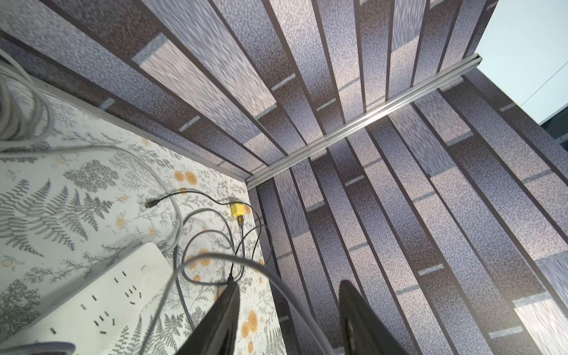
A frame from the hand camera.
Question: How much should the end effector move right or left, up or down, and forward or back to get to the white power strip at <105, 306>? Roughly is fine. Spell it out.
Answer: Two hundred thirty-eight millimetres to the left, then one hundred seventy-two millimetres down, then ninety-nine millimetres forward

